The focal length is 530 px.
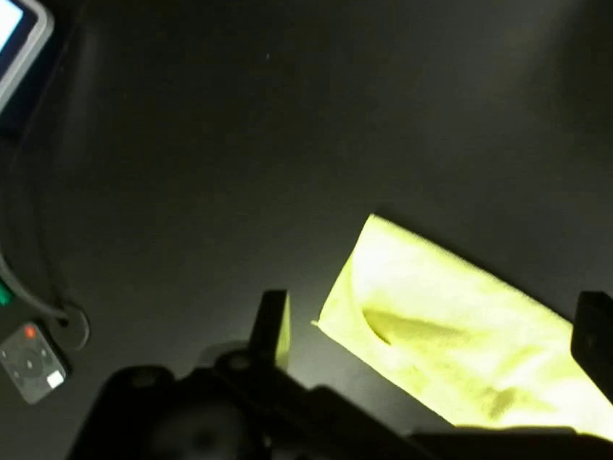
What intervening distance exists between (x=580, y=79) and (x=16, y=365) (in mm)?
674

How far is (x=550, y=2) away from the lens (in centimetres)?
40.1

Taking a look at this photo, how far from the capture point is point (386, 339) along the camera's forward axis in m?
0.478

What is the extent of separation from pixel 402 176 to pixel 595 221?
0.161 m

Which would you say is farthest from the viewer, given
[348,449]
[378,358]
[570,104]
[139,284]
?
[139,284]

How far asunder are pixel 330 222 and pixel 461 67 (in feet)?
0.584

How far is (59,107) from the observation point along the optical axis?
60.4 centimetres

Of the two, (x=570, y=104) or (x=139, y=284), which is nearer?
(x=570, y=104)

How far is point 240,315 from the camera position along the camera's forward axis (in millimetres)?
558

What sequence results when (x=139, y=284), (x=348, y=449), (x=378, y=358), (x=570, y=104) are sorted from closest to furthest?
1. (x=348, y=449)
2. (x=570, y=104)
3. (x=378, y=358)
4. (x=139, y=284)

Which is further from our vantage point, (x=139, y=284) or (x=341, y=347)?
(x=139, y=284)

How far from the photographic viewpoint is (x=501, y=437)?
0.305 feet

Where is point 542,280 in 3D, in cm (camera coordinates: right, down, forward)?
(19.8, 4.2, 43.6)

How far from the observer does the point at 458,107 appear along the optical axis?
0.441 meters

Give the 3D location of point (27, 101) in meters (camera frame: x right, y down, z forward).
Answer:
(-0.313, -0.144, 0.619)

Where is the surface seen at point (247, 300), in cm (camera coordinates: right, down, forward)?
(-6.1, 7.2, 55.1)

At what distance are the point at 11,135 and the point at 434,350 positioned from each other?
0.531m

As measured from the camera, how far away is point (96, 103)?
58.4cm

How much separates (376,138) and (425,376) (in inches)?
8.52

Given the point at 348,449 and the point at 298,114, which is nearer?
the point at 348,449

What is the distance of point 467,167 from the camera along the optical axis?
1.460 feet

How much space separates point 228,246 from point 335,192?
0.131 metres

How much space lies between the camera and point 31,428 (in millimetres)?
698
